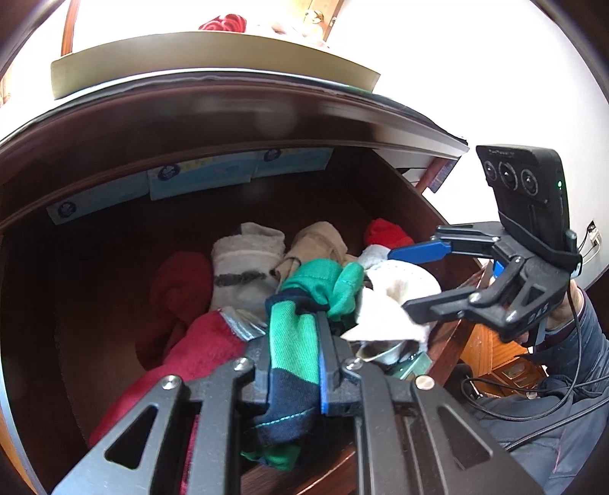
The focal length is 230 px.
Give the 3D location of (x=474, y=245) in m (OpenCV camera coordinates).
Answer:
(0.150, -0.013, 0.156)

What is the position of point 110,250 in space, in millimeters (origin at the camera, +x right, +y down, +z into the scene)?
(-190, -10, 178)

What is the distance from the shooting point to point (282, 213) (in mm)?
276

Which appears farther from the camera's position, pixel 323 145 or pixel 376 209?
pixel 376 209

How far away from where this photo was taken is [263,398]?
69mm

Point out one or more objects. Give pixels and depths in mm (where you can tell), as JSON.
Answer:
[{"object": "flat box", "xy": [213, 57]}, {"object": "cream underwear", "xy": [388, 305], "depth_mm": 133}, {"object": "open wooden drawer", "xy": [95, 289]}]

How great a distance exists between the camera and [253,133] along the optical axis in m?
0.15

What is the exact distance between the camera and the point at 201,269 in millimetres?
163

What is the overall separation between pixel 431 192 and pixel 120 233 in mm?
743

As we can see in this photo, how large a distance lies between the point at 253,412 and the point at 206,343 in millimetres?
73

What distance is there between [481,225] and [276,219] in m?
0.22

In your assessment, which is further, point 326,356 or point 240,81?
point 240,81

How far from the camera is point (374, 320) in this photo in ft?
0.43

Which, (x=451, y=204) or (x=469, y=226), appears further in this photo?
(x=451, y=204)

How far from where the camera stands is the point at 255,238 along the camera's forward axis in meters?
0.18

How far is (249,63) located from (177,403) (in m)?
0.20

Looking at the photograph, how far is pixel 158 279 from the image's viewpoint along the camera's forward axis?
0.504 ft

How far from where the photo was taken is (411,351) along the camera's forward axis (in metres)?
0.13
